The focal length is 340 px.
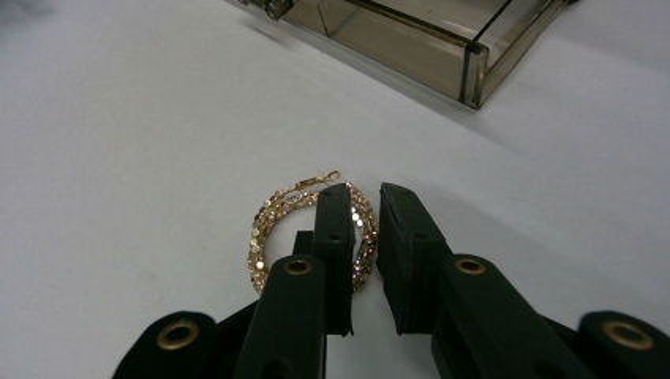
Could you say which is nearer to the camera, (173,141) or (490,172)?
(490,172)

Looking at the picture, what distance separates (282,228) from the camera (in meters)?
0.13

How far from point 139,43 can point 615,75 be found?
23.5 cm

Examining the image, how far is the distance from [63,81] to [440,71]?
0.707ft

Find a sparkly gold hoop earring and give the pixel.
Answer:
[263,234]

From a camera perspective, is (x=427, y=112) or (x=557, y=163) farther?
(x=427, y=112)

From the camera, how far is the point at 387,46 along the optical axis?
134mm

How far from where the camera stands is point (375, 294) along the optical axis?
10.8cm

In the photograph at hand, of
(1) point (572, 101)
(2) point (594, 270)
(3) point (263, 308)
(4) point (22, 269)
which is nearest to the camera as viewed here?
(3) point (263, 308)

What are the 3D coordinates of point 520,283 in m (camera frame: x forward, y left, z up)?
(0.100, -0.054, -0.028)

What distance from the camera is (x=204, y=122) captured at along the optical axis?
0.16 m

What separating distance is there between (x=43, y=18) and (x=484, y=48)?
0.993 feet

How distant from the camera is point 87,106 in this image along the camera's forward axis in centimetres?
18.6

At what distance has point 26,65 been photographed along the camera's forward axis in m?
0.22

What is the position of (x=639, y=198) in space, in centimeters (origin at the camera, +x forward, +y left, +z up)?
(10.2, -9.2, -0.3)

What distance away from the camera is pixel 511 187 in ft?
0.37

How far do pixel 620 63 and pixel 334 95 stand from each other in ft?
0.35

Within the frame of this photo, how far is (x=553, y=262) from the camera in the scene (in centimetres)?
10.0
